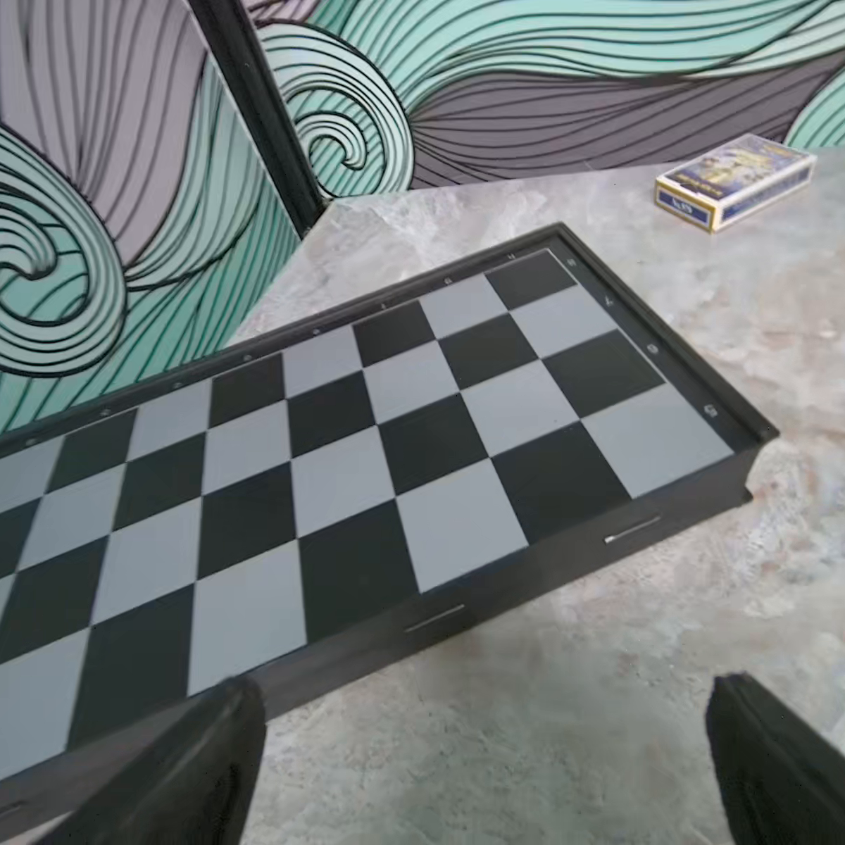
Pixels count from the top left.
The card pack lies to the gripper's right.
